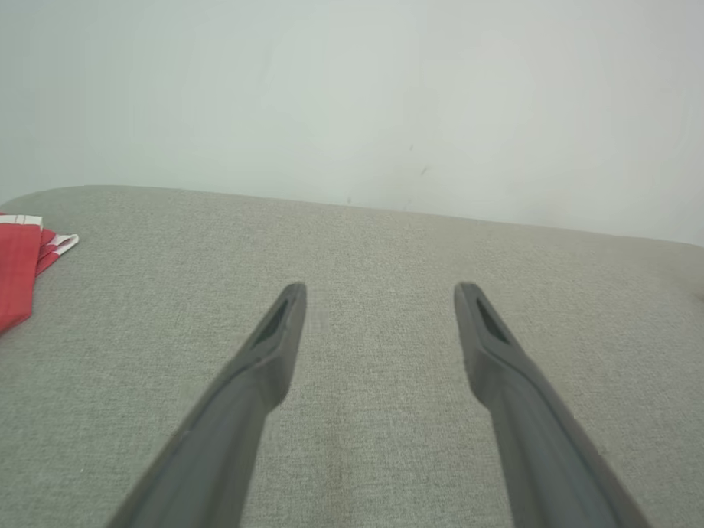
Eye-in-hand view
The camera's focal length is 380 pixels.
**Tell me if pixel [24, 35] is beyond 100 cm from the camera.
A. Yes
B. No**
B.

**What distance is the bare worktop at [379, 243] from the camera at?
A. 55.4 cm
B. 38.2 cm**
B.

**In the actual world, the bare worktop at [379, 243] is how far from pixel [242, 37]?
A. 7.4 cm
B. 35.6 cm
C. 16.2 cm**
B.

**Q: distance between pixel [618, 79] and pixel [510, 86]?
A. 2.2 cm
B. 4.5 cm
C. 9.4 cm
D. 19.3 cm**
D.

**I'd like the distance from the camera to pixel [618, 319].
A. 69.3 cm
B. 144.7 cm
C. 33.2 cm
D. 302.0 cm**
C.

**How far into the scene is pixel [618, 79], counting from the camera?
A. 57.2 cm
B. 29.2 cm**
A.

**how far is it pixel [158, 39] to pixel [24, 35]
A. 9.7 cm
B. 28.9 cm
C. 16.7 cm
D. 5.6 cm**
C.

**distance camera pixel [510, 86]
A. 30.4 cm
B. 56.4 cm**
B.

